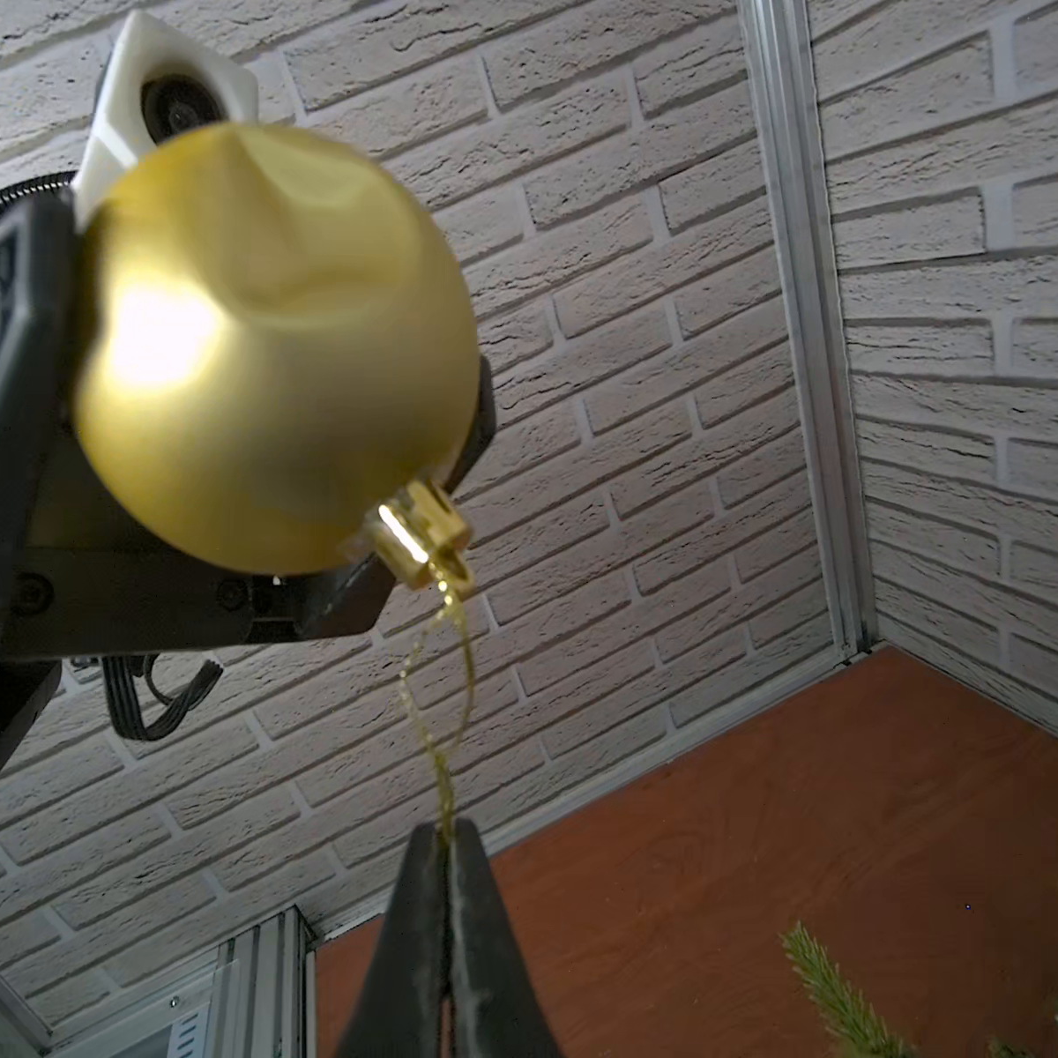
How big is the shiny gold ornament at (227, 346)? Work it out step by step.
Actual size ≈ 5.3 cm
Edges: (85, 335), (479, 366)
Size in the image = √((479 − 85)² + (366 − 335)²) = 395 px
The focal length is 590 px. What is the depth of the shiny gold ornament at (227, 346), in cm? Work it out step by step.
Depth = focal length × actual size ÷ size in the image = 590 × 5.3 ÷ 395 = 7.9 cm
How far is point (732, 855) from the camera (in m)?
0.530
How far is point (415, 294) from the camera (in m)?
0.080
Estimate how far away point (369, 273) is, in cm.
7.8
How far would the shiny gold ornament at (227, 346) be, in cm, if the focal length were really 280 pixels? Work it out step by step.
Depth = focal length × actual size ÷ size in the image = 280 × 5.3 ÷ 395 = 3.8 cm
